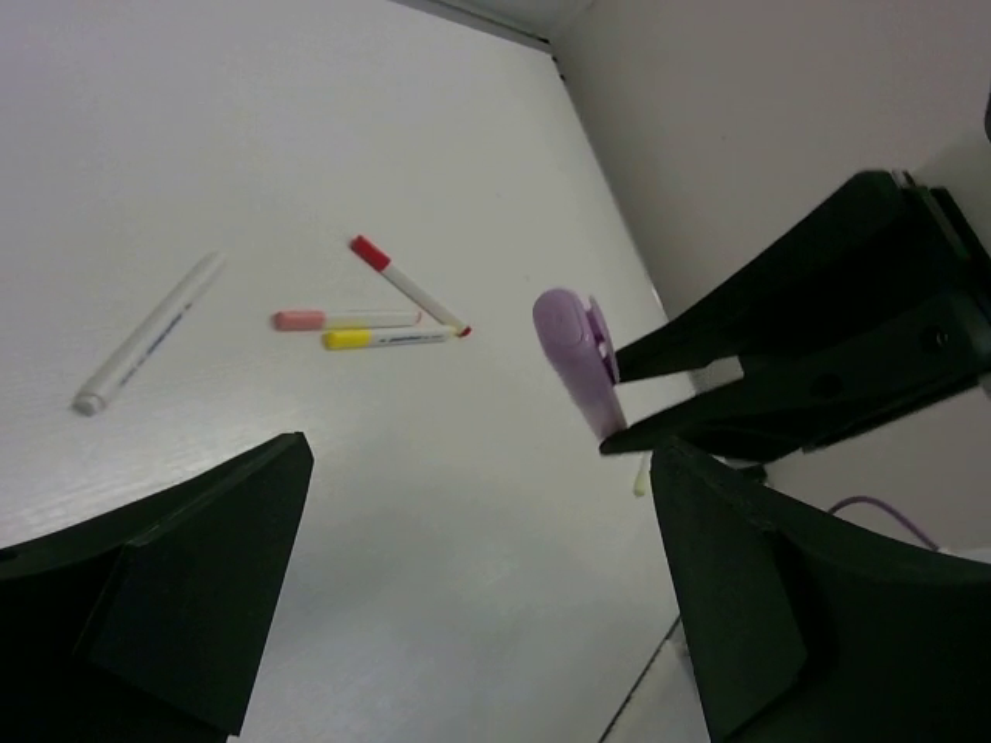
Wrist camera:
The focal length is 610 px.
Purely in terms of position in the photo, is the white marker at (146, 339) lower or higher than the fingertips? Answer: Higher.
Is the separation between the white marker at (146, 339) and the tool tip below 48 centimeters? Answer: Yes.
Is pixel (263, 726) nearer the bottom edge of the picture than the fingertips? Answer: Yes.
